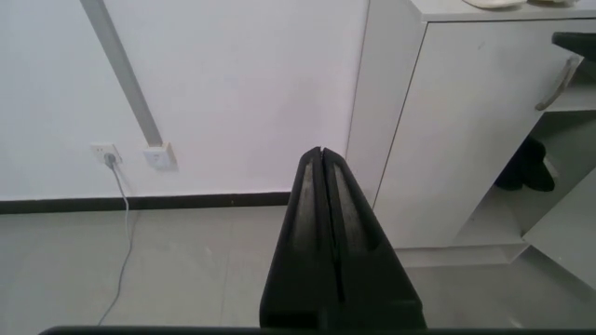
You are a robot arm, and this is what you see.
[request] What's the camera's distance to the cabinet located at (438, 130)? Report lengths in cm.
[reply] 48.6
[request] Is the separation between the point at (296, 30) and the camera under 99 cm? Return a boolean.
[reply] true
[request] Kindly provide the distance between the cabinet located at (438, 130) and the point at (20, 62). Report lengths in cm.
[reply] 85.0
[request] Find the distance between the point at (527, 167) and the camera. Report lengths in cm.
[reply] 70.2
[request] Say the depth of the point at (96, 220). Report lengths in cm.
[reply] 99.2
